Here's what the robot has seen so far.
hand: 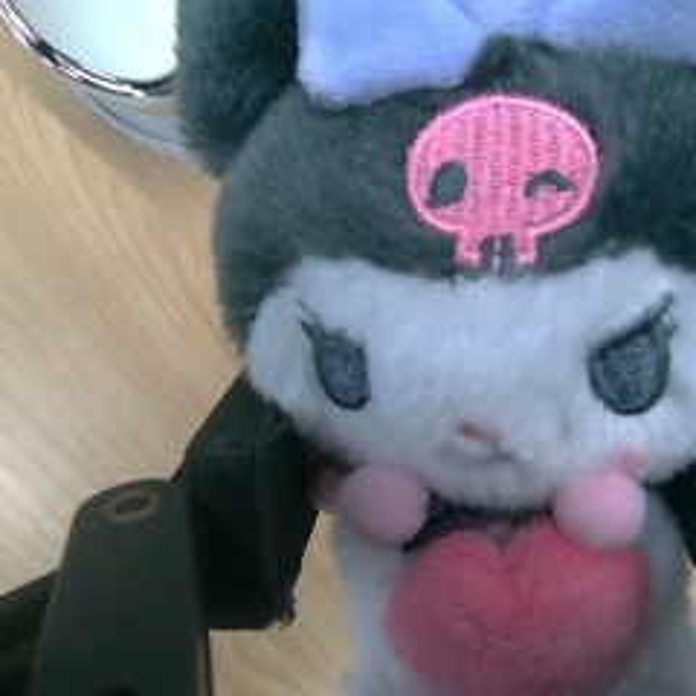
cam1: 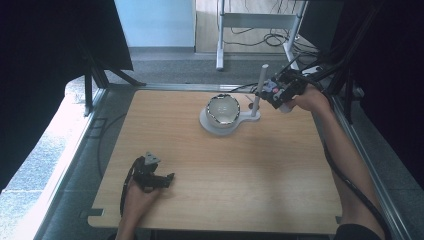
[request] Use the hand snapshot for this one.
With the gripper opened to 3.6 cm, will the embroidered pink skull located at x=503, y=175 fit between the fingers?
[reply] yes
